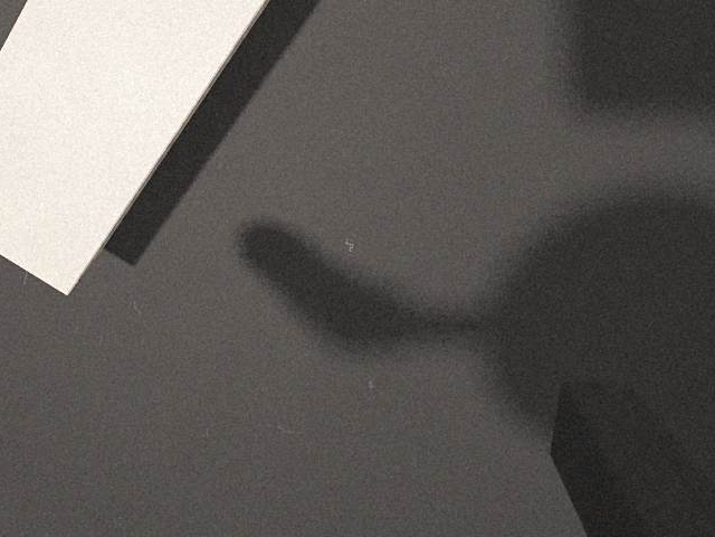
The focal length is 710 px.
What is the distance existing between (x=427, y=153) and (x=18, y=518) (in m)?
0.193

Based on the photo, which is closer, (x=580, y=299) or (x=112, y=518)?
(x=580, y=299)

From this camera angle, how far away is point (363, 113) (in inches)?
7.63

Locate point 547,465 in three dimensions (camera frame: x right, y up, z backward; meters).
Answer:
(0.064, -0.067, -0.246)

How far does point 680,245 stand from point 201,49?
0.147 m

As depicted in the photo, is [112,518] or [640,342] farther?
[112,518]

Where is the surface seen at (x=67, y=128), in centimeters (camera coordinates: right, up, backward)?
(-6.7, 3.2, -16.1)

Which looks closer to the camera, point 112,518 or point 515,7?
point 515,7

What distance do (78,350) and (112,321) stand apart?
0.016 m

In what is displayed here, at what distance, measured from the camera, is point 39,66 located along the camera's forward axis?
0.155m

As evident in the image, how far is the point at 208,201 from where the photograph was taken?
20.3cm

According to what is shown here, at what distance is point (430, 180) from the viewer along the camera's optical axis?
20.2 cm

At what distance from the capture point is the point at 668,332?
0.226 m

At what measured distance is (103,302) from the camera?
0.215 meters

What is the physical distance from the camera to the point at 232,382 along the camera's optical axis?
8.98 inches

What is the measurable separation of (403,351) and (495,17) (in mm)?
101

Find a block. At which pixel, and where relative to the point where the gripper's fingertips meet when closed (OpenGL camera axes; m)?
[79,123], offset (-0.049, 0.054, -0.065)

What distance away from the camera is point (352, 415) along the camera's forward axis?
23.5 cm
